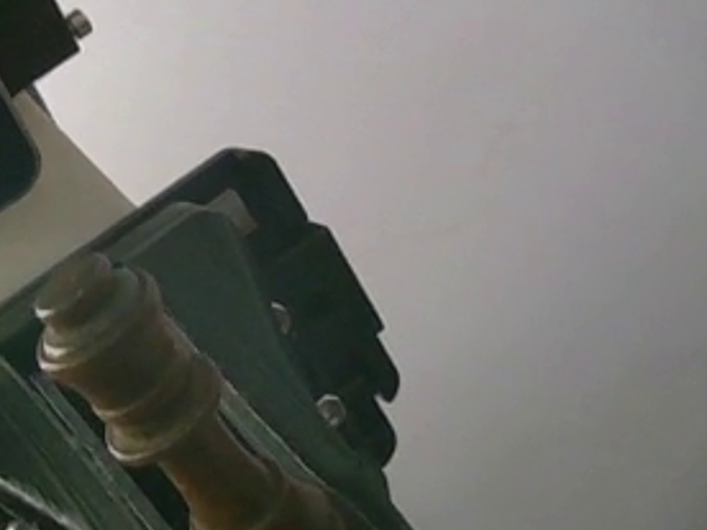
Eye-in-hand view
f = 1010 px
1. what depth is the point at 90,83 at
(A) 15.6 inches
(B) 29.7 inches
(B)
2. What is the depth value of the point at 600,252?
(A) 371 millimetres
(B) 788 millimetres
(B)
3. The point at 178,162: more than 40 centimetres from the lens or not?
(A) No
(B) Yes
(B)
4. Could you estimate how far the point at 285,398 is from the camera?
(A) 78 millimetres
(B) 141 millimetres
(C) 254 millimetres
(B)
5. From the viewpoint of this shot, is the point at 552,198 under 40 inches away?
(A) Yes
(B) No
(A)
